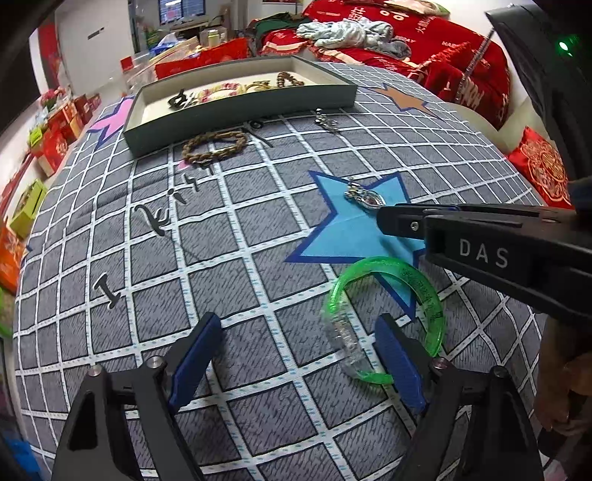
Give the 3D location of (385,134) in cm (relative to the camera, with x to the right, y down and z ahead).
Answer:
(10.7, -12.9, 24.2)

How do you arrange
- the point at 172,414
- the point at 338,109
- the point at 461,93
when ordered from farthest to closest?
the point at 461,93
the point at 338,109
the point at 172,414

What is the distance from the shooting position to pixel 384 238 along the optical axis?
0.156m

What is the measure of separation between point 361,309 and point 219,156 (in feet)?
0.562

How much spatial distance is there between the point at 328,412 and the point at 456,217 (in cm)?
10.8

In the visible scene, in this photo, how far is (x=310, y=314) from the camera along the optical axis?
124mm

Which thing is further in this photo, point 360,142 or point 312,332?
point 360,142

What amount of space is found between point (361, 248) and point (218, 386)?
12.2cm

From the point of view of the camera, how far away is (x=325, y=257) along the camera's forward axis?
145 millimetres

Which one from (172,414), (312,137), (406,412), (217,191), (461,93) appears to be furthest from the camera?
(461,93)

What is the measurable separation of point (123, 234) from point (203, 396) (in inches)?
5.19

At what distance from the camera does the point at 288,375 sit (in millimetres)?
104

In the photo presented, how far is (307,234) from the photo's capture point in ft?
0.502

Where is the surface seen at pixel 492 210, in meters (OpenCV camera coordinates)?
(0.125, -0.021, 0.106)

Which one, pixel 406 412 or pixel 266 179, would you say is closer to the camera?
pixel 406 412

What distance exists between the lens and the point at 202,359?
85 mm

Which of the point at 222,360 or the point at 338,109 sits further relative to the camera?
the point at 338,109

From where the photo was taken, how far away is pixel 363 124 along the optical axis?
24.9 cm

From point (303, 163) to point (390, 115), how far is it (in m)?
0.190

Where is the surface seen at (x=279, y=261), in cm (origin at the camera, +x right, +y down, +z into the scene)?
(-1.0, 1.3, 14.0)

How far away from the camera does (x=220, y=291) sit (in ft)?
0.416

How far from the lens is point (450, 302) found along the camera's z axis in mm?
131

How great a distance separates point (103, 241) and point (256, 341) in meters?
0.148
